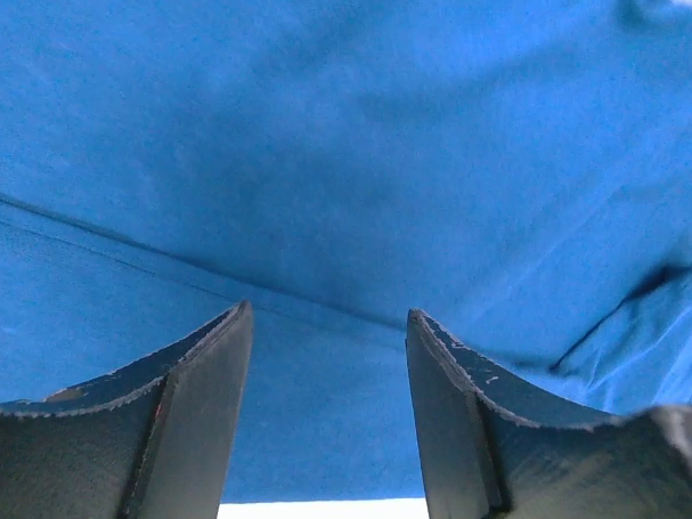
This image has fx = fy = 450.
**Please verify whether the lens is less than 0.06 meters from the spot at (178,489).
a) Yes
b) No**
b)

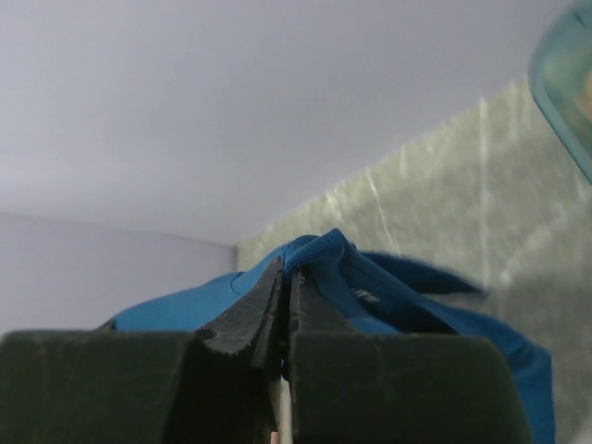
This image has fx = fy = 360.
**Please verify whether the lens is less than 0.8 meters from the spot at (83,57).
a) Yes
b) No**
a)

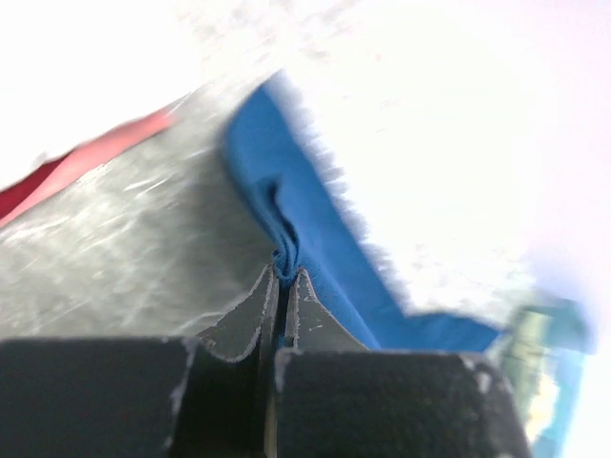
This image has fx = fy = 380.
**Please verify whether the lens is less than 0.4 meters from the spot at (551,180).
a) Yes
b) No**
b)

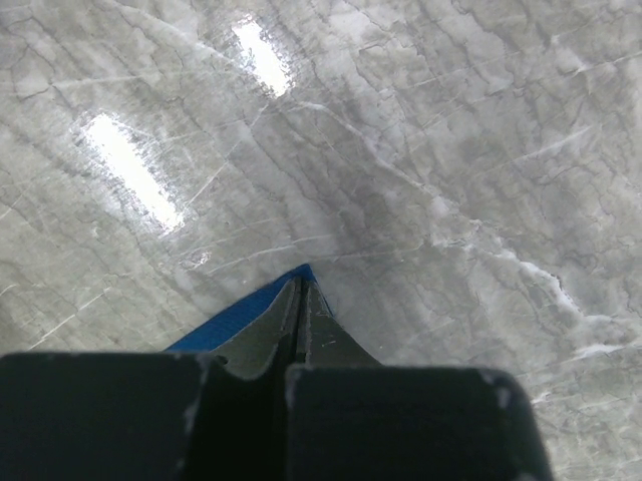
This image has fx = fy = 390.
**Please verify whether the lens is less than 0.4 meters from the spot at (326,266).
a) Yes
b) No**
a)

